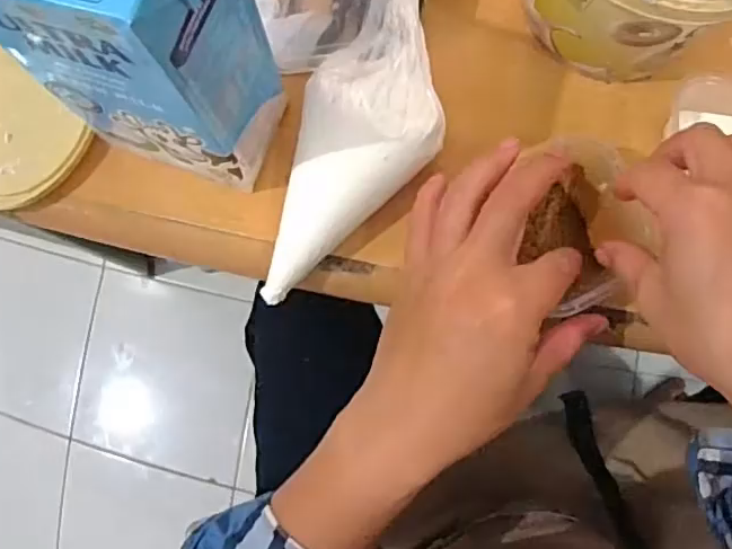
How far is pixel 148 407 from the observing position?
42.14 inches

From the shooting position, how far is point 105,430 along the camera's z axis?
1.061 metres

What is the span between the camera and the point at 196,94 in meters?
0.238

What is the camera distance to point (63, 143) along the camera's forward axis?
37.0 centimetres

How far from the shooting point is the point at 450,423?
28.1 cm

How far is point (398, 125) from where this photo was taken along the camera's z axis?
12.70 inches

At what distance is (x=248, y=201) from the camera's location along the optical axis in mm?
370

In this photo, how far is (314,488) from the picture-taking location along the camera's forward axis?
0.308m

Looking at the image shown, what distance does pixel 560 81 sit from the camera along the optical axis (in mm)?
369
